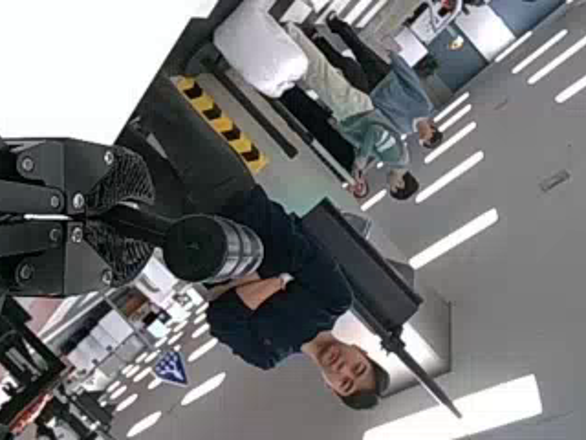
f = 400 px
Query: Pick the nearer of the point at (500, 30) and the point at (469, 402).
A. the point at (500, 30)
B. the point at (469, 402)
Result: B.
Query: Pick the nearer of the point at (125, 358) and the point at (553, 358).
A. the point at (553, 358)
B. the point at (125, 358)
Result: A.
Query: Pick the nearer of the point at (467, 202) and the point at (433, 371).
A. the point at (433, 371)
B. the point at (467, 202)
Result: A.
